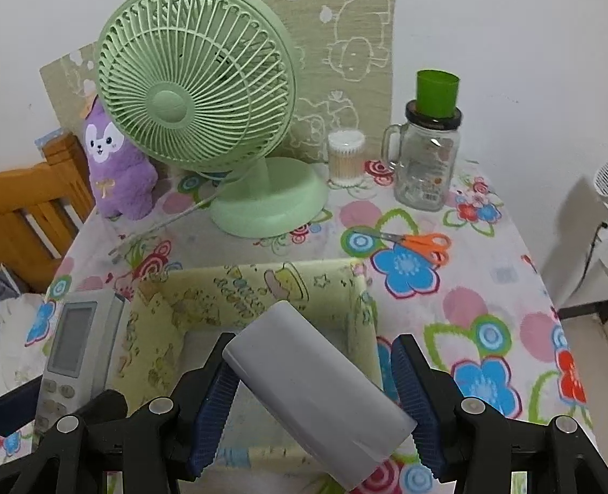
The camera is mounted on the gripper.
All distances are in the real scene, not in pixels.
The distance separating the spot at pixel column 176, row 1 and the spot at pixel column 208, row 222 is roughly 0.32m.
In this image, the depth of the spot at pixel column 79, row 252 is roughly 0.46m.
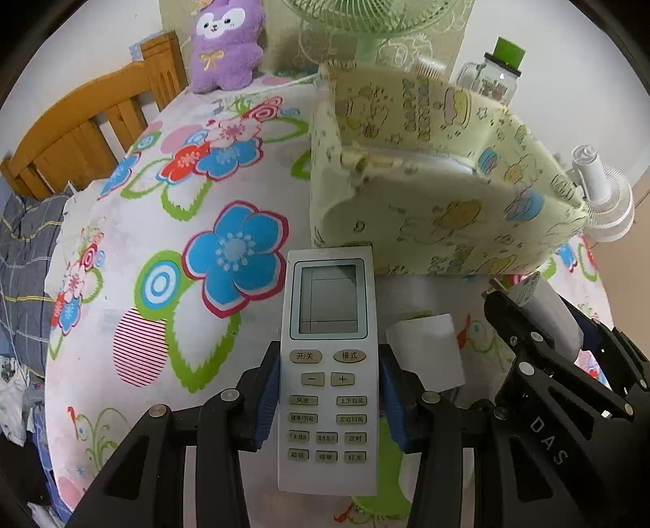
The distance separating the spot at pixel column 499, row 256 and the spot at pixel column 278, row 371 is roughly 0.16m.
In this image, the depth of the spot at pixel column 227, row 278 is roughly 0.17m.
